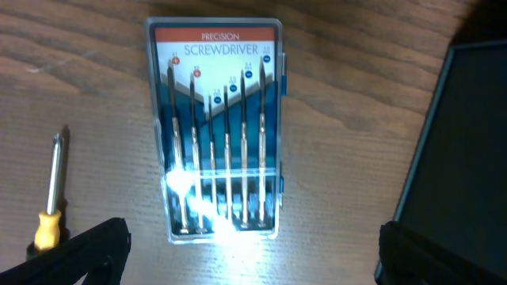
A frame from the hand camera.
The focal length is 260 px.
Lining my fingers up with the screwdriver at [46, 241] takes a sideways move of 128 millimeters to the left.
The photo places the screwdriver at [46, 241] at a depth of 156 millimeters.
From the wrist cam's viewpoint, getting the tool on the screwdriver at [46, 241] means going down.
